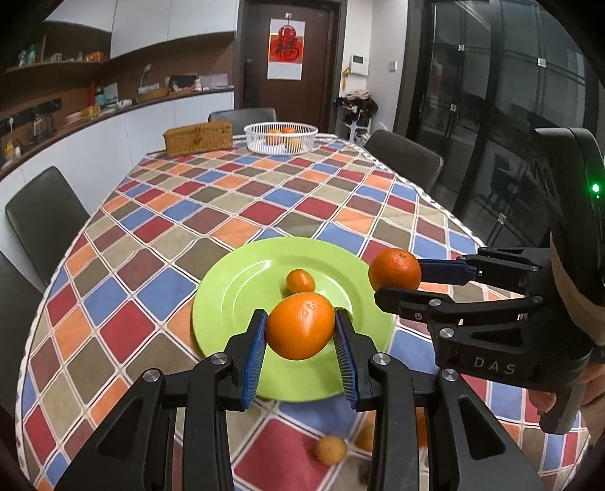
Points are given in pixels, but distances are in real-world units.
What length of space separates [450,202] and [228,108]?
1.791 meters

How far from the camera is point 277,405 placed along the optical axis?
17.8 cm

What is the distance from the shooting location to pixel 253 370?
0.082 meters

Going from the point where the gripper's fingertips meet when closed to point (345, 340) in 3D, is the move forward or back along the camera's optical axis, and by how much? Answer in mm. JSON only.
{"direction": "back", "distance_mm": 34}

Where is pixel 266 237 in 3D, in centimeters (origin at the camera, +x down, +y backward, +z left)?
(-2.9, -35.8, 5.2)

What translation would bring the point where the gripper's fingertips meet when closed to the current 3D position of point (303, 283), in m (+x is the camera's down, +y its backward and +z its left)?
(-0.005, -0.127, -0.004)

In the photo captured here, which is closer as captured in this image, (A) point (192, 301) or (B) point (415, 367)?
(B) point (415, 367)

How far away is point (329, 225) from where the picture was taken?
400mm

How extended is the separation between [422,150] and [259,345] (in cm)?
72.9

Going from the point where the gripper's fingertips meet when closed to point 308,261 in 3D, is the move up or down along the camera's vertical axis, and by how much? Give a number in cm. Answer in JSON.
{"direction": "up", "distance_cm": 2.8}

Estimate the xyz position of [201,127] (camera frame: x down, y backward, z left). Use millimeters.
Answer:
(-454, -673, 346)

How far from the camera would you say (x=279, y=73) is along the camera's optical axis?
1.697 meters

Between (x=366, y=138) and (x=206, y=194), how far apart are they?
1.846 m

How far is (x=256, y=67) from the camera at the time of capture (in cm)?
159.7

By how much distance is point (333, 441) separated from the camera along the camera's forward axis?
13.8cm

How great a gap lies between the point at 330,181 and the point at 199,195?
31.5 cm

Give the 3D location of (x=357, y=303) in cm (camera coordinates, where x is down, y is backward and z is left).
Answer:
(5.5, -26.3, -6.7)

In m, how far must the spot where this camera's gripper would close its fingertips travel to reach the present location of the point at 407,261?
0.083

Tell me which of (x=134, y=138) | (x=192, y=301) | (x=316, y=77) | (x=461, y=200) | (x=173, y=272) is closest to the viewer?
(x=192, y=301)

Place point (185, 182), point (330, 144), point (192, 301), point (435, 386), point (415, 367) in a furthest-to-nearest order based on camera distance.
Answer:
1. point (330, 144)
2. point (185, 182)
3. point (192, 301)
4. point (415, 367)
5. point (435, 386)

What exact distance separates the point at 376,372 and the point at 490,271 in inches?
4.76

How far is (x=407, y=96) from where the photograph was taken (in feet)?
4.480

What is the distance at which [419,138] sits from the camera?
1539 mm

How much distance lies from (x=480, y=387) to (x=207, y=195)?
0.580 metres

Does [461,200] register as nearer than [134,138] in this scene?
Yes

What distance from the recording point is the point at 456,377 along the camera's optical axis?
6.1 centimetres

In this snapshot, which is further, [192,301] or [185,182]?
[185,182]
